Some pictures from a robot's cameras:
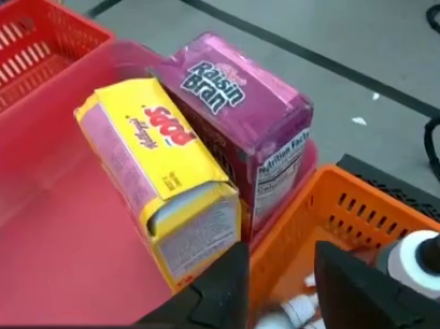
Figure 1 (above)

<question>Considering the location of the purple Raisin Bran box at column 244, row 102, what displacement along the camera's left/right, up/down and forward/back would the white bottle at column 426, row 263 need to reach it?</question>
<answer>2.9 inches to the left / 2.6 inches up / 0.4 inches forward</answer>
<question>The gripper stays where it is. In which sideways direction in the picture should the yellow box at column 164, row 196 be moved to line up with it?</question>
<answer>right</answer>
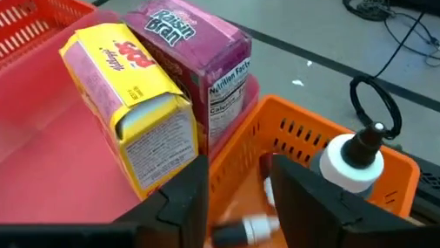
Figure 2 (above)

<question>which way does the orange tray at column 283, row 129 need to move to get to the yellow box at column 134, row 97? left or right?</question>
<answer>left</answer>
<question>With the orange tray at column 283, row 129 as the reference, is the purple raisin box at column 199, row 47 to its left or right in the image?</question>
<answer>left</answer>
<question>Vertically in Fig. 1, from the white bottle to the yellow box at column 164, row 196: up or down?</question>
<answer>up</answer>
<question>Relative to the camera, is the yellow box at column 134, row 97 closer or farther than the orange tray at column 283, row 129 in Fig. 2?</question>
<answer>closer</answer>
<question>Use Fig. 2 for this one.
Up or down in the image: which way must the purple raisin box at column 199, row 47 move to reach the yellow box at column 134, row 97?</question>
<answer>down</answer>
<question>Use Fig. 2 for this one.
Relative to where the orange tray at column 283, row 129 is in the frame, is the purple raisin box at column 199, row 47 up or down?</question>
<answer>up</answer>
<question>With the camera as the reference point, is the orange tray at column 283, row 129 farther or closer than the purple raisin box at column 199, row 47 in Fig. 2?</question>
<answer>farther</answer>
